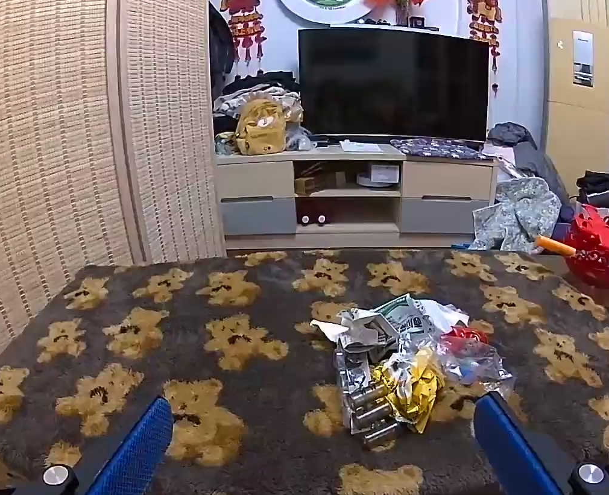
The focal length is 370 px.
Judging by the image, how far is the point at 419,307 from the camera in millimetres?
395

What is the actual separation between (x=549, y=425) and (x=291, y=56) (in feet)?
7.130

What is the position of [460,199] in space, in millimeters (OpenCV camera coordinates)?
(766, -253, 1717)

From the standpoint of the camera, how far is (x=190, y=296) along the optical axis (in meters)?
0.627

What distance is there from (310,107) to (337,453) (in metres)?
1.888

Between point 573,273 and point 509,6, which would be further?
point 509,6

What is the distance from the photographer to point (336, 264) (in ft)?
2.371

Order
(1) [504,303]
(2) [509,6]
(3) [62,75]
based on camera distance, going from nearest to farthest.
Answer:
1. (1) [504,303]
2. (3) [62,75]
3. (2) [509,6]

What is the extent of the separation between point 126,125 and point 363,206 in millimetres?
1308

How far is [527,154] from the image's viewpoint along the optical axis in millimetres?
1807

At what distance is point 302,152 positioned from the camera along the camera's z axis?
174.2cm

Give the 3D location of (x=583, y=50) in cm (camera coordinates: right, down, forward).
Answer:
(149.9, -116.8, 141.1)

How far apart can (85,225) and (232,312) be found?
19.10 inches

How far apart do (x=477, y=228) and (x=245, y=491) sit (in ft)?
5.744

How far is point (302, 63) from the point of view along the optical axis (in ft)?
6.125

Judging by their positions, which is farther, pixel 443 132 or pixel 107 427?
pixel 443 132

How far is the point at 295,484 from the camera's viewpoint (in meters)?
0.291

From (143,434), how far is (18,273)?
2.736 feet

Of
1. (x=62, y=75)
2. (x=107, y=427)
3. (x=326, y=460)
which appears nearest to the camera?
(x=326, y=460)

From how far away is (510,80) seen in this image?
1940mm

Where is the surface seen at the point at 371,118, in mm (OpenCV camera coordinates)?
(357, -721, 1954)

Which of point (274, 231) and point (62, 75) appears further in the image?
point (274, 231)

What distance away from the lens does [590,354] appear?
0.408 m
